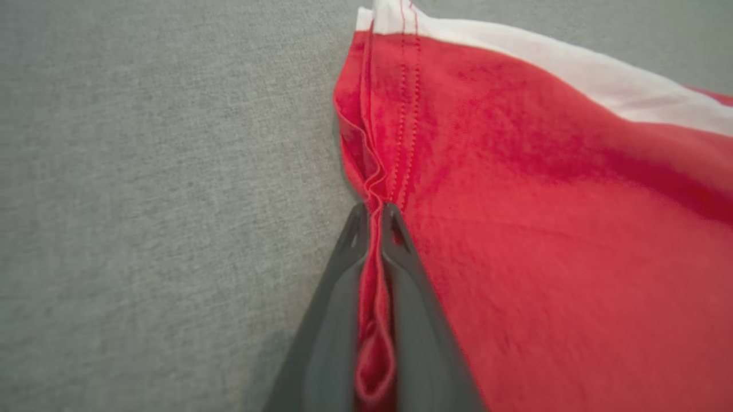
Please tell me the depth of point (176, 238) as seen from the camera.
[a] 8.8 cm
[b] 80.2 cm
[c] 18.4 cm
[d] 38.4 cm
[a] 8.8 cm
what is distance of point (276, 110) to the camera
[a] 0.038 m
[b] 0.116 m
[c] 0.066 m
[b] 0.116 m
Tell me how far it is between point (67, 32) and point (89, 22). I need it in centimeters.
1.2 cm
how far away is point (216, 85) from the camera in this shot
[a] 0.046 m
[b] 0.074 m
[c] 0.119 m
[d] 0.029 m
[c] 0.119 m
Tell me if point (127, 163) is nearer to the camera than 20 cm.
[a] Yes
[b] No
[a] Yes
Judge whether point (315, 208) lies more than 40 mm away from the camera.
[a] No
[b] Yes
[b] Yes
